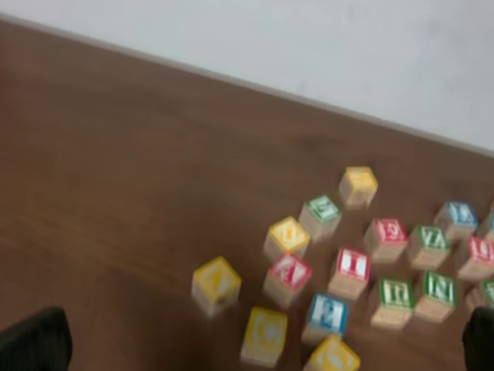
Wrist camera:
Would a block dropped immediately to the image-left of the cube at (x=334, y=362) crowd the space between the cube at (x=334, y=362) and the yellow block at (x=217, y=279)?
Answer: yes
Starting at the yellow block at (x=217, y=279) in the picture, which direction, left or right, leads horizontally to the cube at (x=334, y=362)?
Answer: right
